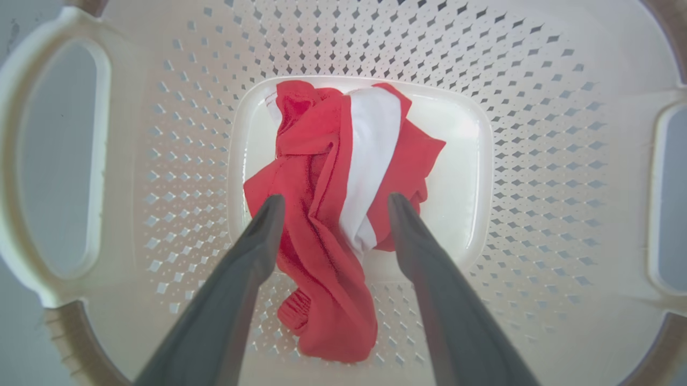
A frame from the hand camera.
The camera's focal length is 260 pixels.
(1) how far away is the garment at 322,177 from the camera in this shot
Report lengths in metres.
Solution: 0.172 metres
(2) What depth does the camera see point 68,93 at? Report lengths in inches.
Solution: 4.4 inches
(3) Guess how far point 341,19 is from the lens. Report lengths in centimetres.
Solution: 17.9 centimetres
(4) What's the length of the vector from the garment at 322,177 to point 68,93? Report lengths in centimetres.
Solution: 13.0 centimetres
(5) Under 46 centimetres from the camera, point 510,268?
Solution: yes
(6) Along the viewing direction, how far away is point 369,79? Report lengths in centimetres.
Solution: 24.8 centimetres
